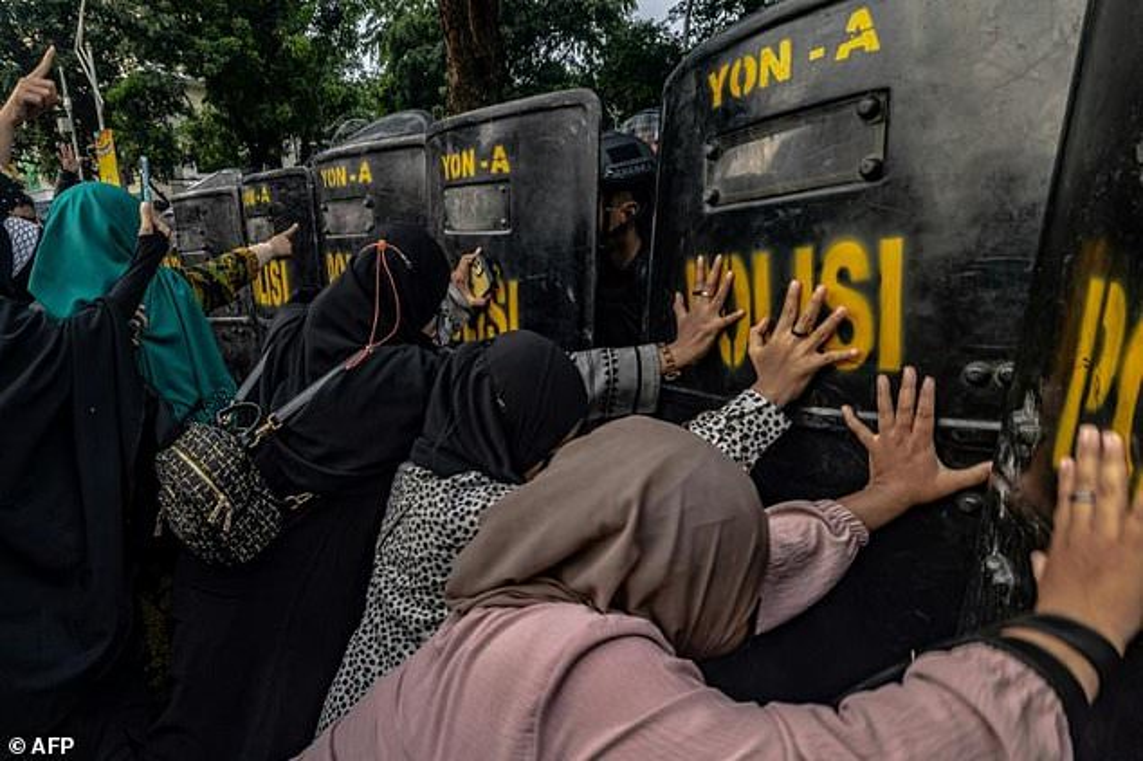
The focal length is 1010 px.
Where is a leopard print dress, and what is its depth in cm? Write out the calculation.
Location: (451, 527)
Edges: (318, 725), (754, 394)
Span in the image = √((754 - 318)² + (725 - 394)²) = 547 px
Physical span ≈ 78.5 cm
Depth = focal length · physical span / span in the image = 1010 · 78.5 / 547 = 144.9 cm
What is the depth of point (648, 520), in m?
1.02
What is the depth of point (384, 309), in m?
1.88
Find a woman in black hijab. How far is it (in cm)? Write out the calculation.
Location: (457, 489)
Edges: (323, 727), (543, 338)
Span in the image = √((543 - 323)² + (727 - 338)²) = 447 px
Physical span ≈ 66.2 cm
Depth = focal length · physical span / span in the image = 1010 · 66.2 / 447 = 149.6 cm
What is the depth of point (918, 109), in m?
1.26
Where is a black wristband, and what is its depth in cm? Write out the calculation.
Location: (1077, 641)
Edges: (1026, 615), (1118, 666)
Span in the image = √((1118 - 1026)² + (666 - 615)²) = 105 px
Physical span ≈ 9.3 cm
Depth = focal length · physical span / span in the image = 1010 · 9.3 / 105 = 89.5 cm
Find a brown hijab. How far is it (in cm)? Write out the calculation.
Location: (630, 536)
Edges: (460, 554), (767, 536)
Span in the image = √((767 - 460)² + (554 - 536)²) = 308 px
Physical span ≈ 31.7 cm
Depth = focal length · physical span / span in the image = 1010 · 31.7 / 308 = 104.0 cm
